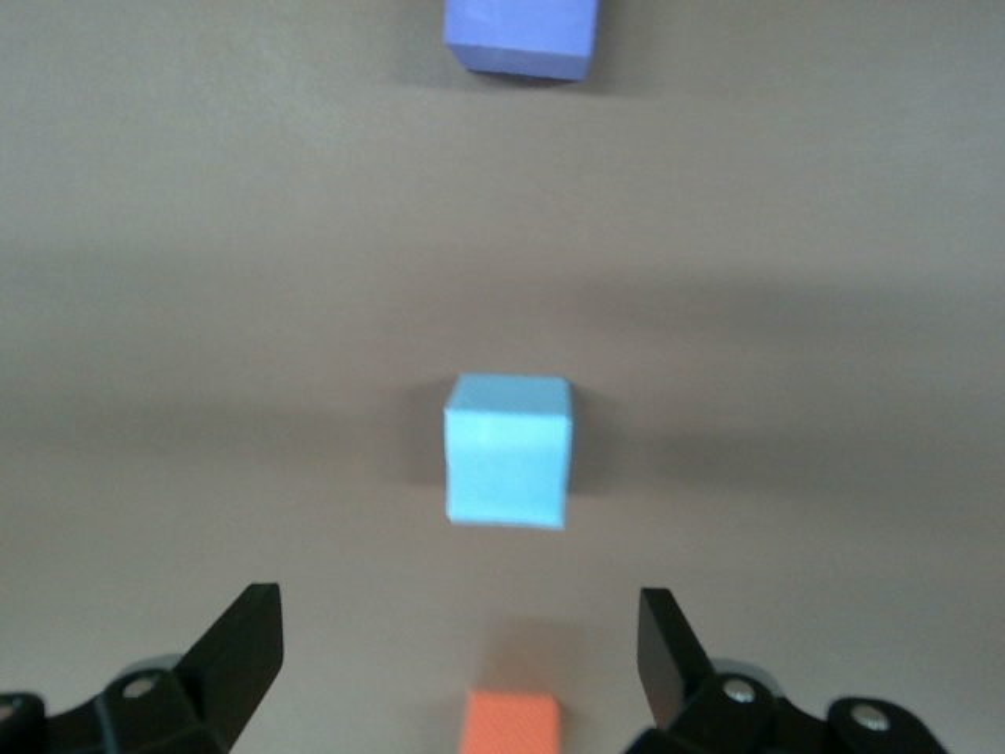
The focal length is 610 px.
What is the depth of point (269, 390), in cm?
36.4
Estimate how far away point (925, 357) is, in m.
0.336
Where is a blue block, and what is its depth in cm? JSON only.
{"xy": [507, 432], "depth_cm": 30.1}
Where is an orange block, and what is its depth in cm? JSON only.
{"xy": [504, 723], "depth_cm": 40.4}
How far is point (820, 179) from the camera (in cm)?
31.1
